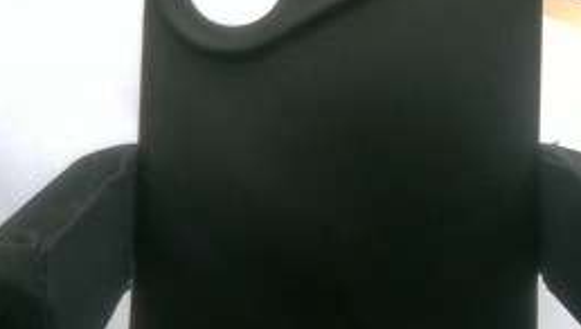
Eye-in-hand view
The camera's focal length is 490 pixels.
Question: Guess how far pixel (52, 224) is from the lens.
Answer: Roughly 6.1 cm.

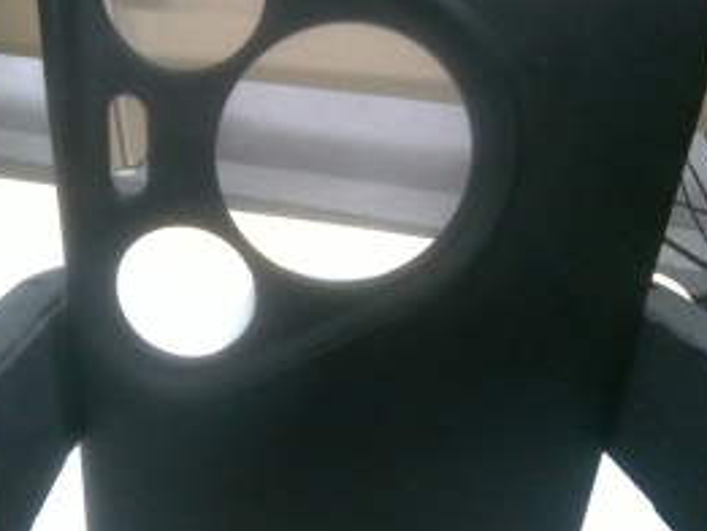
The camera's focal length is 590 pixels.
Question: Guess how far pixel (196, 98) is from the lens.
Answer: Roughly 7.0 cm.

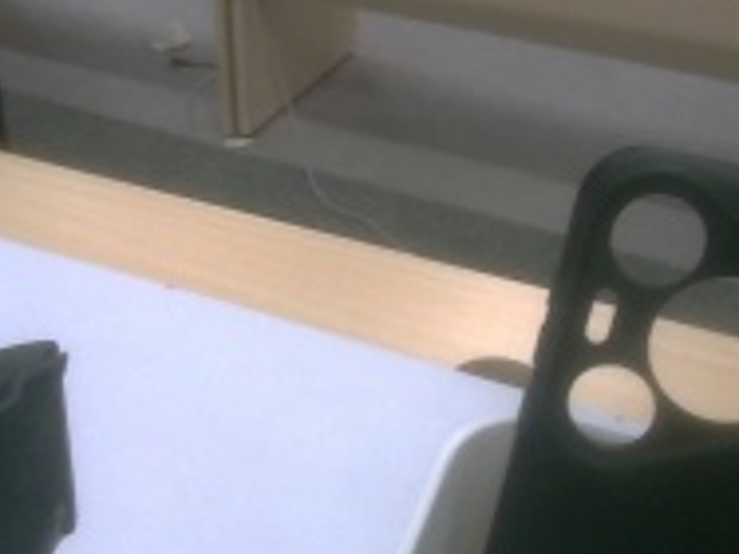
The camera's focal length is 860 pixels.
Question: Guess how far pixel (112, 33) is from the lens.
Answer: Roughly 232.2 cm.

